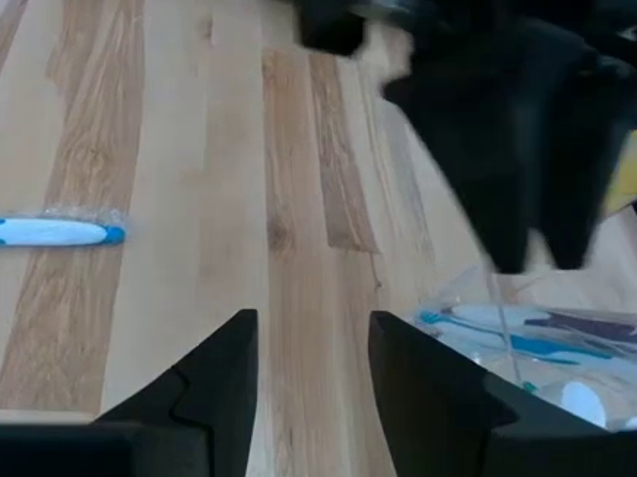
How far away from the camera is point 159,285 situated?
257 millimetres

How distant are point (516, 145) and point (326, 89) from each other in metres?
0.28

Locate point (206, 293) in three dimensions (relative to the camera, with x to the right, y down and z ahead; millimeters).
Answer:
(-64, 32, 267)

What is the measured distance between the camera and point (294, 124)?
371mm

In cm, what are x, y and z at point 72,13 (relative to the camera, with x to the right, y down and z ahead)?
(-18.1, -16.6, 33.3)

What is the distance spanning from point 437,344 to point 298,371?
19.0cm

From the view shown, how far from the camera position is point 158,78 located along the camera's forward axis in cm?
33.7

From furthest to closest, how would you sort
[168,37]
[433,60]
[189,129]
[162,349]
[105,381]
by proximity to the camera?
[168,37]
[189,129]
[162,349]
[105,381]
[433,60]

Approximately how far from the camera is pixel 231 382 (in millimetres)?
69

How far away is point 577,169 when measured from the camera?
19.2 cm

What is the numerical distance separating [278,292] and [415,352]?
0.21m

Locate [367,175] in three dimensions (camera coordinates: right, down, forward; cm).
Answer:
(3.7, -4.9, 37.7)

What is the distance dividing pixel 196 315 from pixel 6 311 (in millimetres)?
94

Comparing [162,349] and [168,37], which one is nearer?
[162,349]

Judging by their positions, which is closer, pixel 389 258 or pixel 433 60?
pixel 433 60

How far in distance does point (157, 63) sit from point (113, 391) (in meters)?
0.24

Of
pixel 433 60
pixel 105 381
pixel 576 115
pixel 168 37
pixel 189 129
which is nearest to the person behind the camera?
pixel 433 60

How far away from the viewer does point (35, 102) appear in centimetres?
28.2

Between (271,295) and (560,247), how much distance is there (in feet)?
0.51

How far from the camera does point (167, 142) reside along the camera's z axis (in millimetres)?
310

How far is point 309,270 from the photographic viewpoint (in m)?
0.31

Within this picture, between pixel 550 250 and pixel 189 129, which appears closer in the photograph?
pixel 550 250

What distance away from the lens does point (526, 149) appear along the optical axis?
0.16 meters
